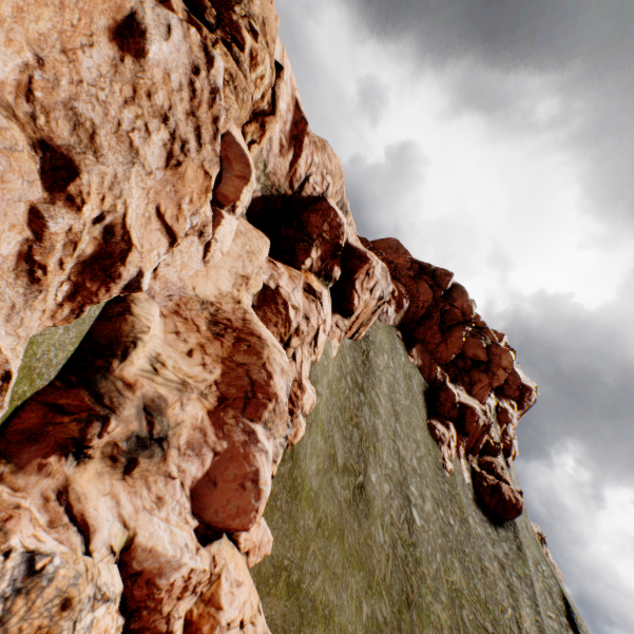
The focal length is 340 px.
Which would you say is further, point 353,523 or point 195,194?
point 353,523

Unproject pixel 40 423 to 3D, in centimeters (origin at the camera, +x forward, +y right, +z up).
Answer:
(653, -528, -204)

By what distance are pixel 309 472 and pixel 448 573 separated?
20.2 m

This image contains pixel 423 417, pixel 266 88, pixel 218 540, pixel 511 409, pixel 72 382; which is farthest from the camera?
pixel 511 409

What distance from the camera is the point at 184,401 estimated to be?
9123mm

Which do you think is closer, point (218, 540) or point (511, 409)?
point (218, 540)

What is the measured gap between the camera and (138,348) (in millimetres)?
8472

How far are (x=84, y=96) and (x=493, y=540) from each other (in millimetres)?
48506

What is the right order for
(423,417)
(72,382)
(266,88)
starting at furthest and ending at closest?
(423,417), (266,88), (72,382)

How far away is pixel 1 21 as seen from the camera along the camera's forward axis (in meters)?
4.27

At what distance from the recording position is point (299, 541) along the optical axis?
15139 millimetres

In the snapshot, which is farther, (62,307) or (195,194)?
(195,194)

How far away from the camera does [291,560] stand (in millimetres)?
14413

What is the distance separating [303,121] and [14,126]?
57.2 feet

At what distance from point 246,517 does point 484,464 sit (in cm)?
4744

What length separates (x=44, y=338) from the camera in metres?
6.86

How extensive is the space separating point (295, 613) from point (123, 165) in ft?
55.2

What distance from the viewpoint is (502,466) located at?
47920mm

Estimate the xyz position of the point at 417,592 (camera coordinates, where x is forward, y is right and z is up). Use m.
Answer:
(22.49, 6.82, -18.66)

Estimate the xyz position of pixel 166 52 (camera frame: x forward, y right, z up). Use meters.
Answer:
(6.01, -2.62, 4.62)

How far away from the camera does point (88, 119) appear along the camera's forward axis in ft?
17.8

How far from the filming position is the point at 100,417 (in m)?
7.05

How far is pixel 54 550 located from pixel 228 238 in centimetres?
1015
